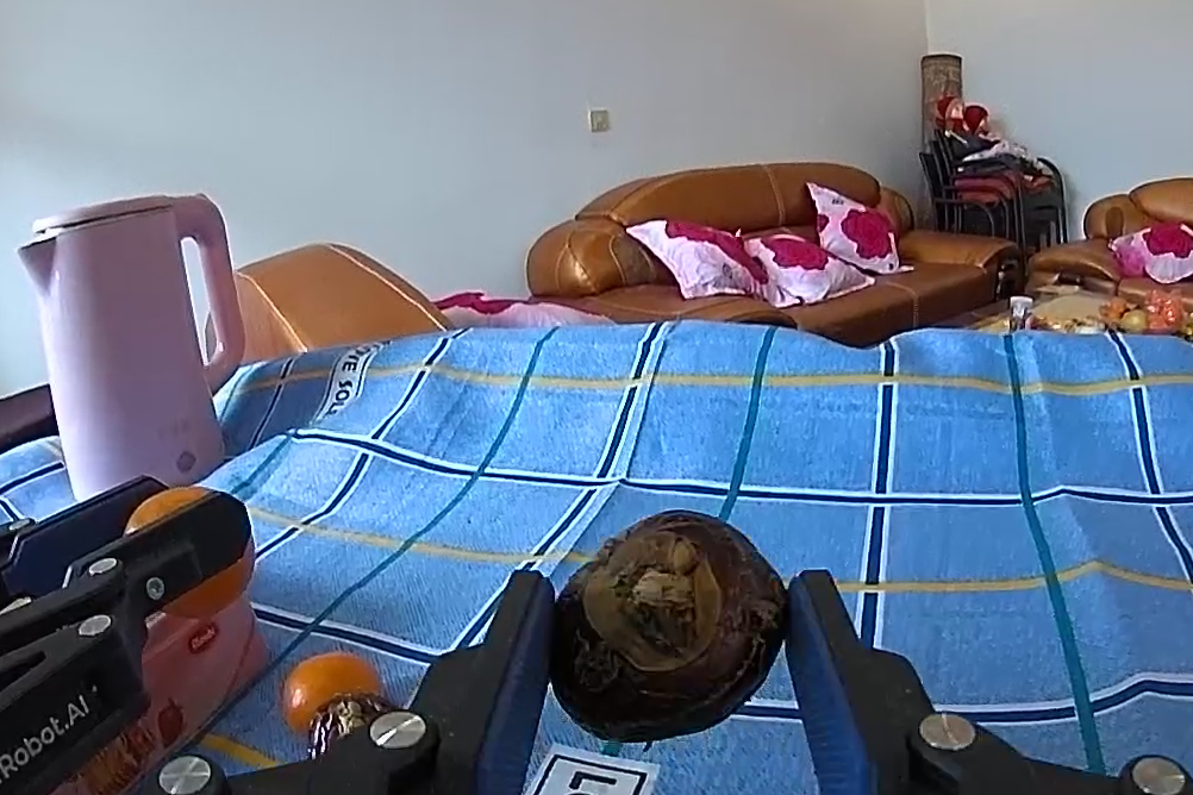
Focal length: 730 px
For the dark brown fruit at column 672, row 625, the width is 0.041 m.
